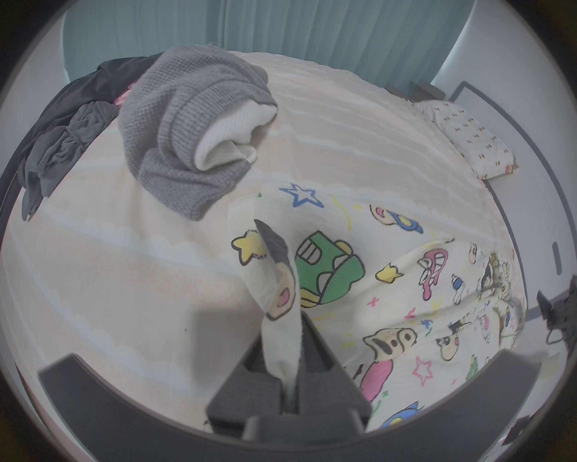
From where the picture was taken, the point at (372, 114) is about 26.9 cm away.
By my estimate, the point at (217, 342) is 7.1 cm from the camera.
Depth comparison of the point at (408, 161) and the point at (223, 242): the farther is the point at (408, 161).
Looking at the point at (425, 206) and the point at (220, 200), the camera sits closer to the point at (220, 200).
Seen from the camera, the point at (317, 306) lies at a depth of 8.0 cm.
